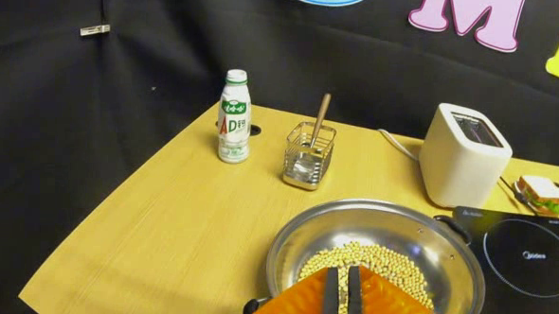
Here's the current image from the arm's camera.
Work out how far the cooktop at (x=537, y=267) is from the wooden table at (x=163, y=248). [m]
Approx. 0.574 m

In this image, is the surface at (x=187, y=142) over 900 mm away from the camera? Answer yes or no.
No

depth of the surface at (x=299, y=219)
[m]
Approx. 0.398 m

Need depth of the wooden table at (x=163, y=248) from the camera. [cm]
Approx. 41.1 cm

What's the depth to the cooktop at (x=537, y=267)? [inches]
Approx. 12.5 in

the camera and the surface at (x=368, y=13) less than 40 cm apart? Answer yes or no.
No

